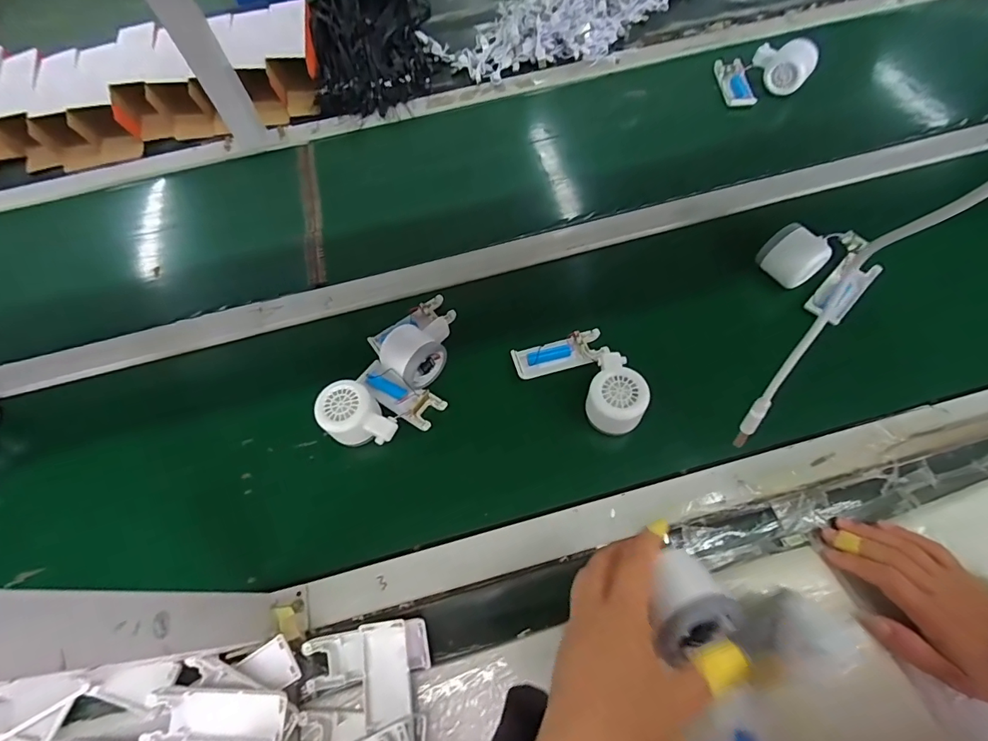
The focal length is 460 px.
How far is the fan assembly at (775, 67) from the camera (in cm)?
70.6
